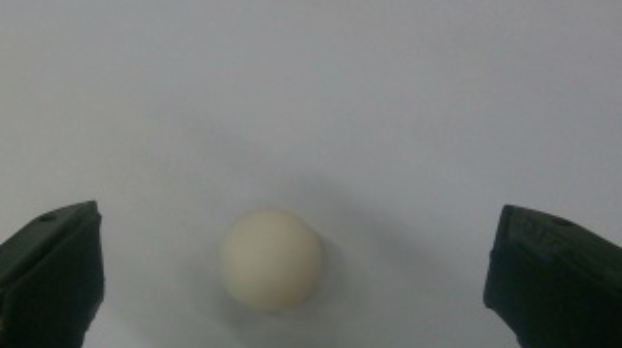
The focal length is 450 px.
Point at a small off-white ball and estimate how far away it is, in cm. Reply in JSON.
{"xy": [272, 247], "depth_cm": 15.9}
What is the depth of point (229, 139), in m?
0.221
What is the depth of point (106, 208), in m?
0.207
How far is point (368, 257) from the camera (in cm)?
19.4
